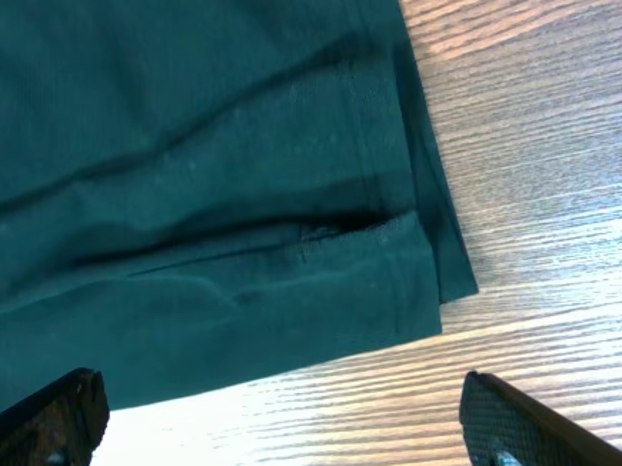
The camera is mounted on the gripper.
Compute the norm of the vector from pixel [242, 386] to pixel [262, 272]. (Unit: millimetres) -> 71 mm
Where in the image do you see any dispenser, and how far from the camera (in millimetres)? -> I'd need a view that shows the dispenser, and this one doesn't.
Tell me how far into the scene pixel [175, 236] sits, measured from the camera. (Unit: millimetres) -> 220 mm
